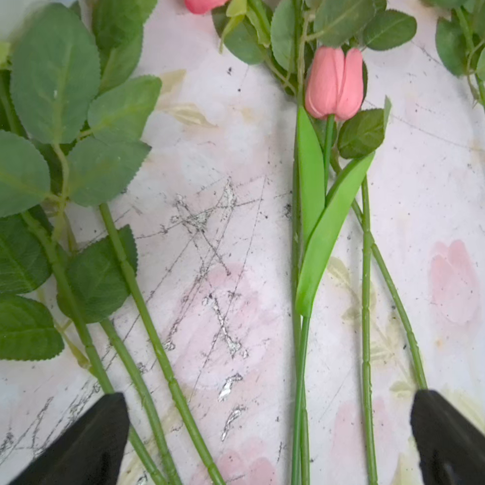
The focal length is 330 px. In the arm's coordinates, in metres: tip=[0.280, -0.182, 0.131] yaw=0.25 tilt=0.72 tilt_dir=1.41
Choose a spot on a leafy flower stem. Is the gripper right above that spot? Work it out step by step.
Leafy flower stem: pixel (128, 274)
Where the gripper would land: (207, 346)
Error right in the image ≈ -0.047 m
Error up in the image ≈ 0.040 m
Image right, in the arm's axes = (cos(yaw), sin(yaw)) = (cos(0.25), sin(0.25)) = (0.969, 0.247)
Image up, in the arm's axes = (-sin(yaw), cos(yaw)) = (-0.247, 0.969)
Move = error right · image right + error up · image up = -0.047 · (0.969, 0.247) + 0.040 · (-0.247, 0.969) = (-0.055, 0.027) m
Goal = tip + move = (0.280, -0.182) + (-0.055, 0.027) = (0.225, -0.155) m
Length of the move = √((-0.055)² + 0.027²) = 0.061 m
Lined up (within 0.02 m)? 0.061 ≥ 0.02, so no
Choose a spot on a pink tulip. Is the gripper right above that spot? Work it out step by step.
Pink tulip: pixel (336, 87)
Where the gripper would land: (207, 346)
Error right in the image ≈ 0.067 m
Error up in the image ≈ 0.145 m
Image right, in the arm's axes = (cos(yaw), sin(yaw)) = (cos(0.25), sin(0.25)) = (0.969, 0.247)
Image up, in the arm's axes = (-sin(yaw), cos(yaw)) = (-0.247, 0.969)
Move = error right · image right + error up · image up = 0.067 · (0.969, 0.247) + 0.145 · (-0.247, 0.969) = (0.029, 0.157) m
Goal = tip + move = (0.280, -0.182) + (0.029, 0.157) = (0.309, -0.025) m
Length of the move = √(0.029² + 0.157²) = 0.160 m
Lined up (within 0.02 m)? 0.160 ≥ 0.02, so no
